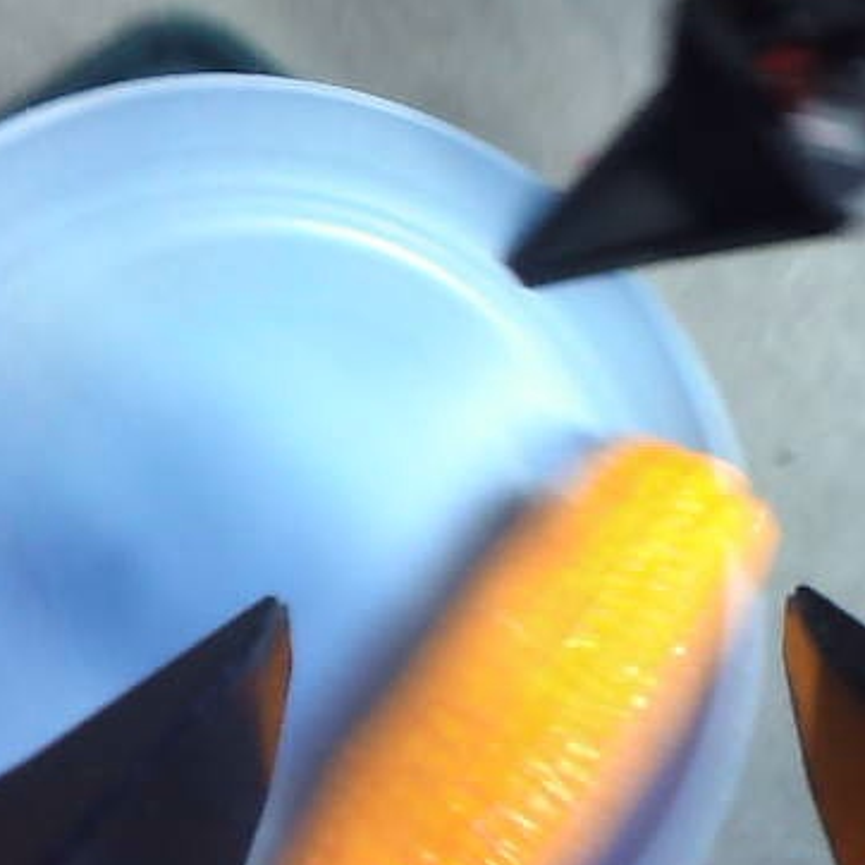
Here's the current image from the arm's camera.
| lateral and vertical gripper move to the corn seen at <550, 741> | Right 0.1 cm; down 8.1 cm. |
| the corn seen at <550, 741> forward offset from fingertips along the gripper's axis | 7.8 cm. |
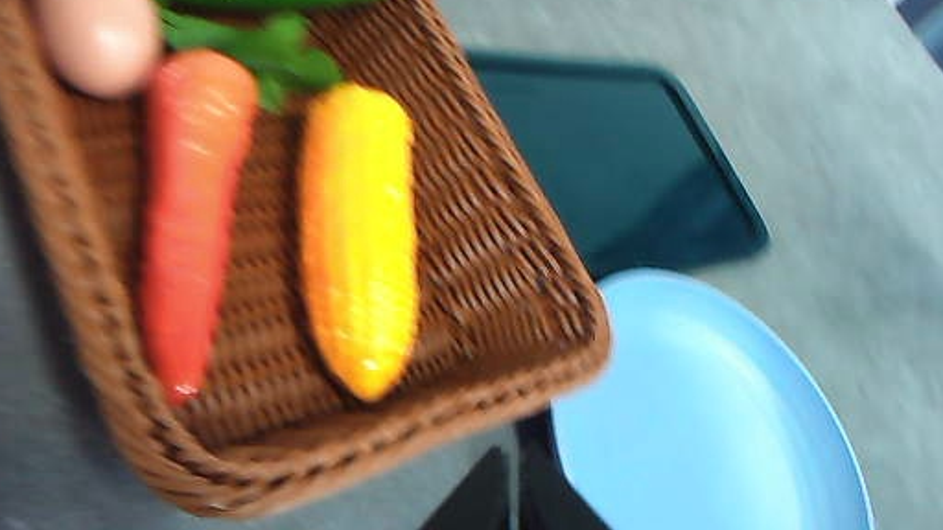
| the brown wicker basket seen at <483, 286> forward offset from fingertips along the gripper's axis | 24.0 cm. |
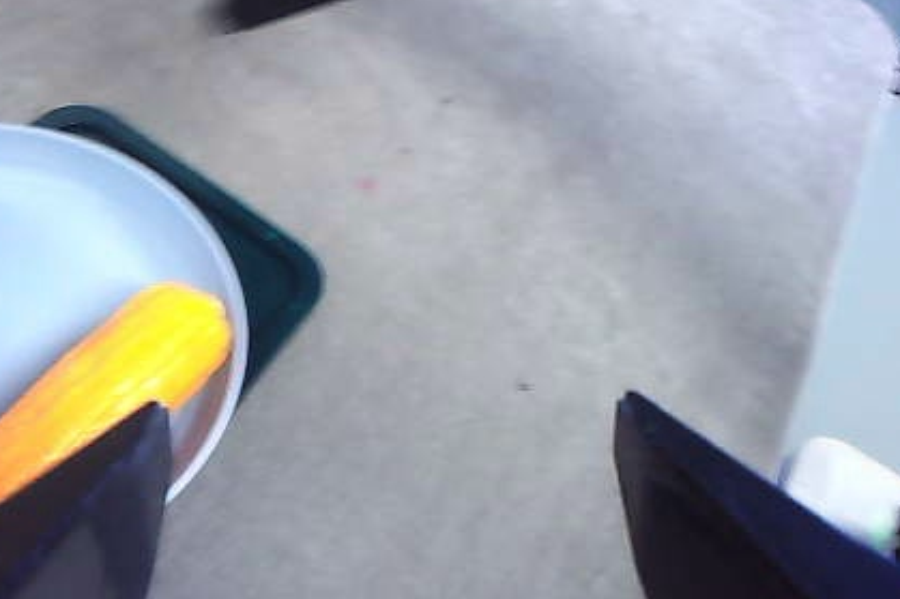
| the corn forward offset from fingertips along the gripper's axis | 20.6 cm. |
